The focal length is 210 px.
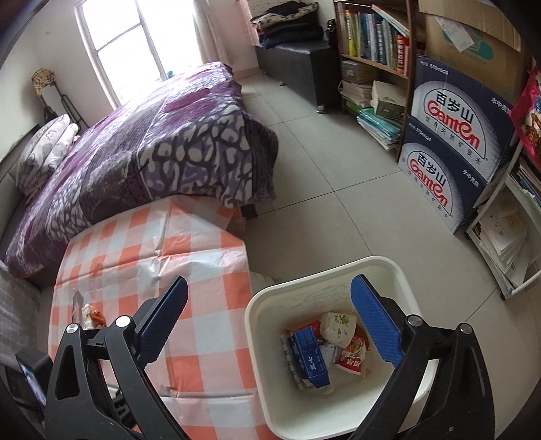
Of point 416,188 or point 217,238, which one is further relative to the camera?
point 416,188

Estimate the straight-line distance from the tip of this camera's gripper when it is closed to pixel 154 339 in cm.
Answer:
8.1

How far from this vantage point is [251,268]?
584 millimetres

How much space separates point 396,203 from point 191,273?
0.653 metres

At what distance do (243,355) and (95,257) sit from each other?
1.356ft

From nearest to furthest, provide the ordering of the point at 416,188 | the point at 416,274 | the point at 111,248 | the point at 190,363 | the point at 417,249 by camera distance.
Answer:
the point at 190,363 < the point at 111,248 < the point at 416,274 < the point at 417,249 < the point at 416,188

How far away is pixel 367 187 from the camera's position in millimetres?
682

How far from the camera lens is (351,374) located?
13.66 inches

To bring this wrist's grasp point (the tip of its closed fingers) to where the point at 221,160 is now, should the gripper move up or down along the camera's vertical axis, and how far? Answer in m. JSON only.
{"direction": "up", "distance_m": 0.169}

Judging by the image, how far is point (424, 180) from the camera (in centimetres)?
57.7

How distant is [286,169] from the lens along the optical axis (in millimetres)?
811

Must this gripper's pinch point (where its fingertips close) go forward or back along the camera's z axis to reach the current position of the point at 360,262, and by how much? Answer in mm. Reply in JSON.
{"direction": "forward", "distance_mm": 135}

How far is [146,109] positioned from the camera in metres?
0.713

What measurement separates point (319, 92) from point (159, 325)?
3.795 feet

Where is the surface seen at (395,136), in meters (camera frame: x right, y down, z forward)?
(0.476, -0.322, 0.646)

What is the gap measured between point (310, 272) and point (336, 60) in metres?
0.990

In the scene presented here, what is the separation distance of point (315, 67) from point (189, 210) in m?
0.902

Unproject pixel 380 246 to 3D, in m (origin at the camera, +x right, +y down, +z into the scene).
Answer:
(0.318, 0.074, 0.544)

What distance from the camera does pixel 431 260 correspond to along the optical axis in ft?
1.563

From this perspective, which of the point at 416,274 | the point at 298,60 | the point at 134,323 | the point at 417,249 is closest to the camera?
the point at 134,323

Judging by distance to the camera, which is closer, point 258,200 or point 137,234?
point 137,234

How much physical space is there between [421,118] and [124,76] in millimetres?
2798

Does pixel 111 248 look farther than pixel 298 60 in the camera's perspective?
No

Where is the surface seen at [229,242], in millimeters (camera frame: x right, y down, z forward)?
(-72, 37, 360)

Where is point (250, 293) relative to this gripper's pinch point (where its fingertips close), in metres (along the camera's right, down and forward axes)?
(-0.030, 0.067, 0.157)

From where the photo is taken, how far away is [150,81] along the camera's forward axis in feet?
5.721

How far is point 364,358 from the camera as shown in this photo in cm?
34.8
